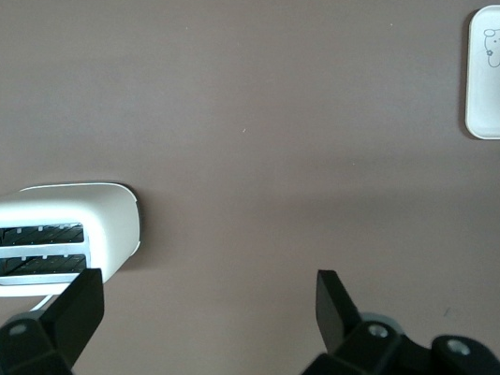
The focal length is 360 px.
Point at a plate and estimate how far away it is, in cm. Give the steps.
Position in the image: (498, 34)
Edge pixels: (497, 6), (497, 138)
Size in the image = 138 − 6 = 132 px
True size ≈ 22.0 cm
Distance = focal length × true size / size in the image = 360 × 22.0 / 132 = 60.0 cm
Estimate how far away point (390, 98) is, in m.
0.615
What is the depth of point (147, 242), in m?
0.641
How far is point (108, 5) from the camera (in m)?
0.614
